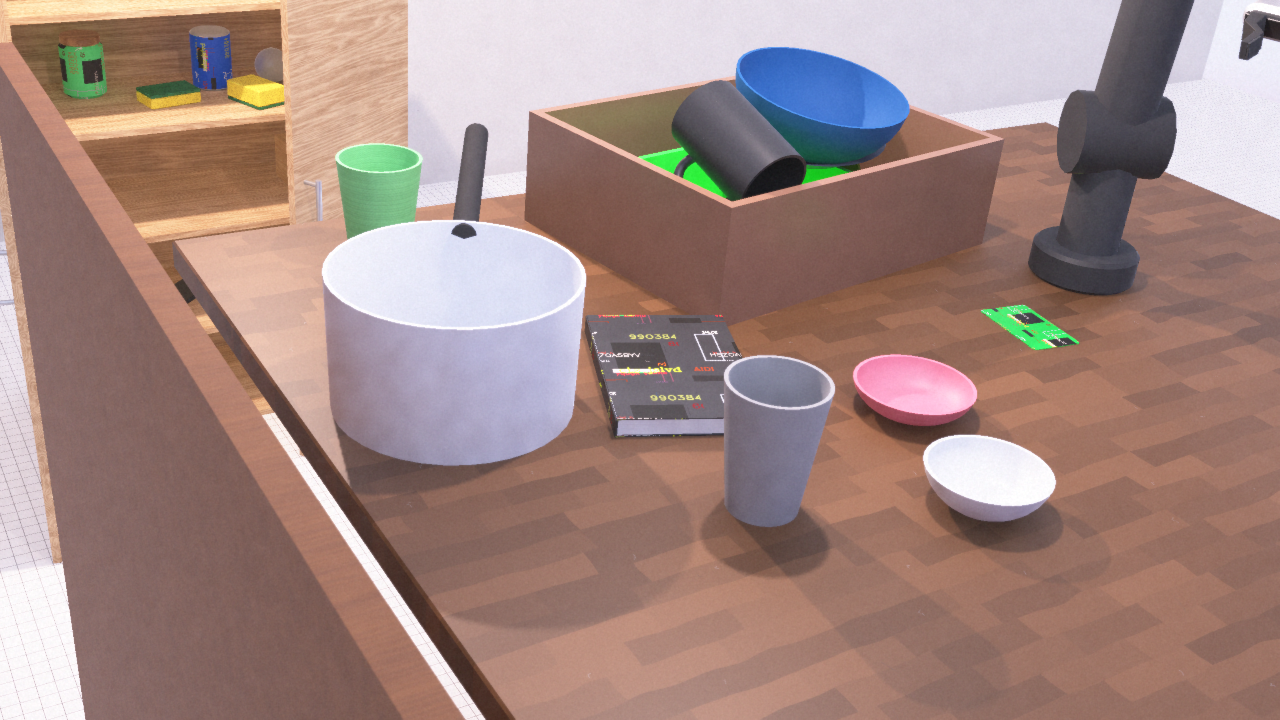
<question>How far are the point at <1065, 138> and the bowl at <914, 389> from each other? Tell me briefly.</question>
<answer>Somewhere around 0.38 meters.</answer>
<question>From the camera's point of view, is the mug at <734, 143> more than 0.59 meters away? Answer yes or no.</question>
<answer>Yes</answer>
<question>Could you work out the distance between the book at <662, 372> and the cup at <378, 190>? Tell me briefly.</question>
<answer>About 0.33 meters, straight-line.</answer>
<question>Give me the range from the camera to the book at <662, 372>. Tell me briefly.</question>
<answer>1.13 meters, roughly.</answer>
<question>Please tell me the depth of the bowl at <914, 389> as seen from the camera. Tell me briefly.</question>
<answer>About 1.16 meters.</answer>
